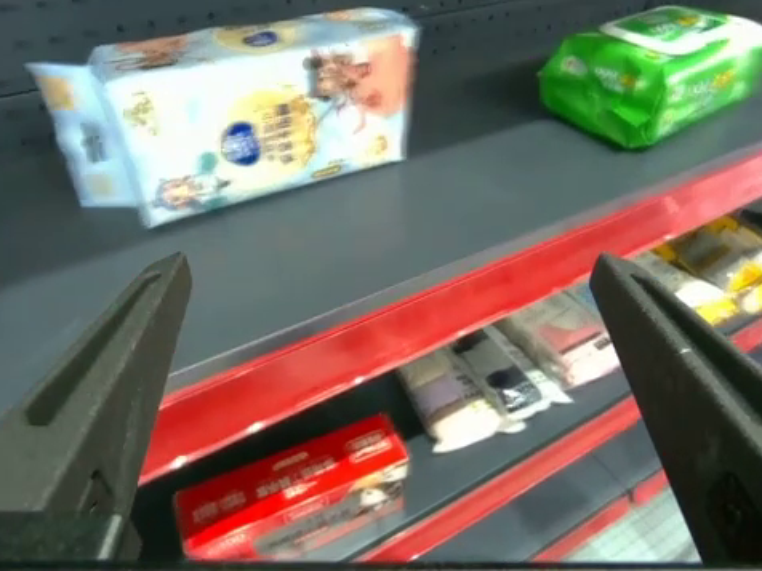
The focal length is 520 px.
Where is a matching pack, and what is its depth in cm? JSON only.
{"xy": [228, 115], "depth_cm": 34.3}
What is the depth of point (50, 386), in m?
0.086
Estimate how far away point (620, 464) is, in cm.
112.2
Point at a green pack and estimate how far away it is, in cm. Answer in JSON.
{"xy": [658, 67], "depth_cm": 41.3}
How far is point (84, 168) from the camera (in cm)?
38.6
